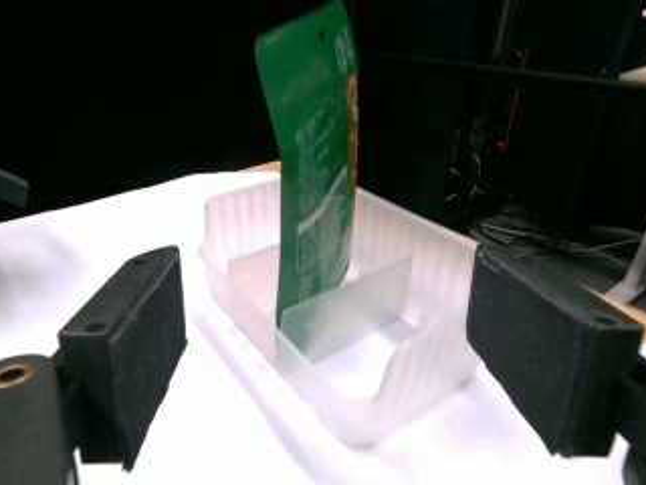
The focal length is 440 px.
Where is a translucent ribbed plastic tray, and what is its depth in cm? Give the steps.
Pixel: (370, 350)
Edge pixels: (265, 354), (420, 218)
Apparent size = √((420 − 265)² + (354 − 218)²) = 206 px
Physical size ≈ 15.8 cm
Distance = focal length × physical size / apparent size = 440 × 15.8 / 206 = 33.7 cm
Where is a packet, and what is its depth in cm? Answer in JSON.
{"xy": [307, 61], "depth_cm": 23.6}
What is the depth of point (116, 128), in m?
1.22
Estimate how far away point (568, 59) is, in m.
1.58
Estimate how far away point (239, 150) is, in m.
1.50
